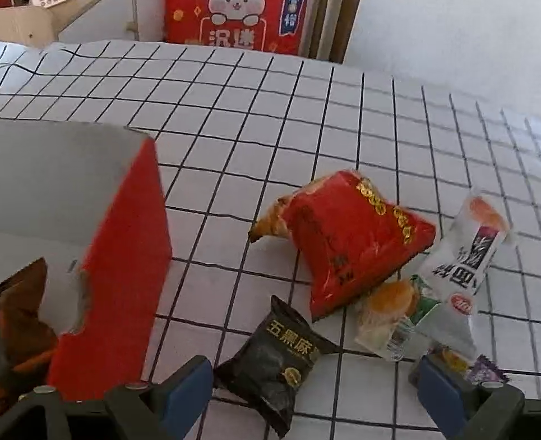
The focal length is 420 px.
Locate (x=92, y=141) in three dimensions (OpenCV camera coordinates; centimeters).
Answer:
(-10.5, -4.8, 23.1)

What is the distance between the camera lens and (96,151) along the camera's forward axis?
0.235 metres

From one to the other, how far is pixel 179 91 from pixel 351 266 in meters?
0.299

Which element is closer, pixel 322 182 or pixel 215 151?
pixel 322 182

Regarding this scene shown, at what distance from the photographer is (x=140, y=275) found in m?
0.231

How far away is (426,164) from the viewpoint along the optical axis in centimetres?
39.0

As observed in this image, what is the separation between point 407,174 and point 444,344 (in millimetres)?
175

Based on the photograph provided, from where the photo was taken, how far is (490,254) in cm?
26.2

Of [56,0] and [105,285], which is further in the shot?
[56,0]

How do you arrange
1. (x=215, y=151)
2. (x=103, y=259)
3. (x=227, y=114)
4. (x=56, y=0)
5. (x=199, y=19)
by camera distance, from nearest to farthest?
(x=103, y=259), (x=215, y=151), (x=227, y=114), (x=56, y=0), (x=199, y=19)

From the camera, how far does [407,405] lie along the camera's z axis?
0.234 meters

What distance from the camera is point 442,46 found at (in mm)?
1027

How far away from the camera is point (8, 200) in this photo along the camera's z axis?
273 millimetres

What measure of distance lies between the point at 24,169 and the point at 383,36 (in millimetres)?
1027

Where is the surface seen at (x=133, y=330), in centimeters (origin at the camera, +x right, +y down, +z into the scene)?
(-7.9, 6.0, 22.3)

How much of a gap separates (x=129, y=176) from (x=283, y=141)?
217 millimetres

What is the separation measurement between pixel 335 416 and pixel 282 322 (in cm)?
6.6

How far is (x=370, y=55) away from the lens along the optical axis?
1.088 meters

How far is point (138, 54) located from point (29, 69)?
15.4 centimetres

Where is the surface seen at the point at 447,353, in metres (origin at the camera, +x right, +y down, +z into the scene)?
(0.109, 0.082, 0.236)

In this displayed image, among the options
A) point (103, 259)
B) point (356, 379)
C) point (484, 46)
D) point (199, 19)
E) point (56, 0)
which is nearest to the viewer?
point (103, 259)

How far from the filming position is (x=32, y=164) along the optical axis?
0.247m

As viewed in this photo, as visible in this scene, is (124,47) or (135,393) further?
(124,47)
